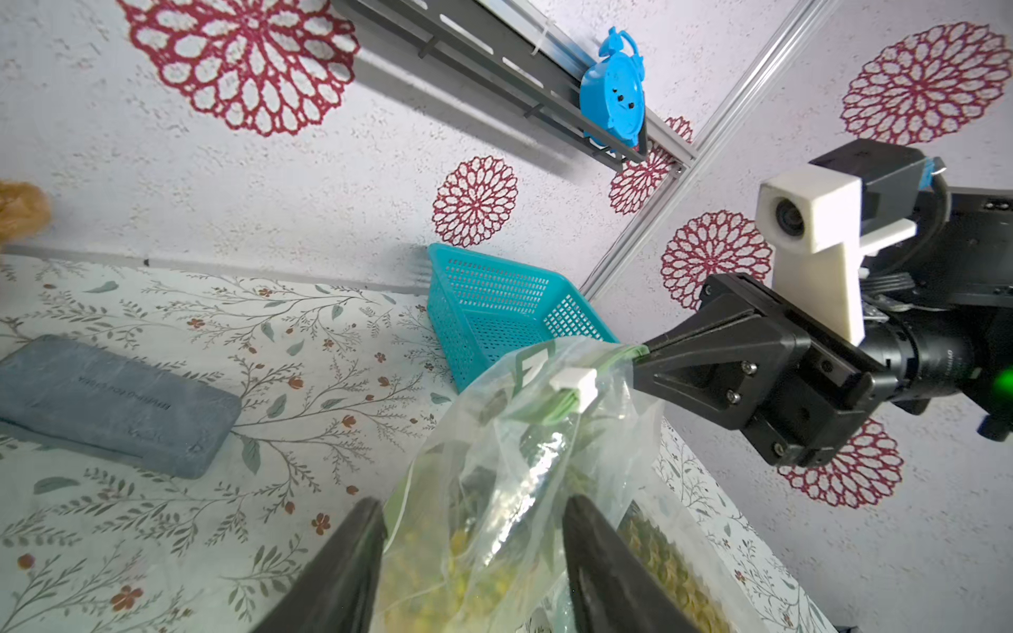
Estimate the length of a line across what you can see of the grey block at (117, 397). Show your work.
Real span ≈ 8.1 cm
Edges: (103, 458), (127, 358)
Apparent span = √((127 - 103)² + (458 - 358)²) = 103 px
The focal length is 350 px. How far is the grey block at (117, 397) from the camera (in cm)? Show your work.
Distance from the camera = focal length × real span / apparent span = 350 × 8.1 / 103 = 27.5 cm
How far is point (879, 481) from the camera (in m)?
0.570
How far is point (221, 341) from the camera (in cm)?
39.8
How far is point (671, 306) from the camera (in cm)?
83.7
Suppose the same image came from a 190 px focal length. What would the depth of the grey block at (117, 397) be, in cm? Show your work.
Distance from the camera = focal length × real span / apparent span = 190 × 8.1 / 103 = 14.9 cm
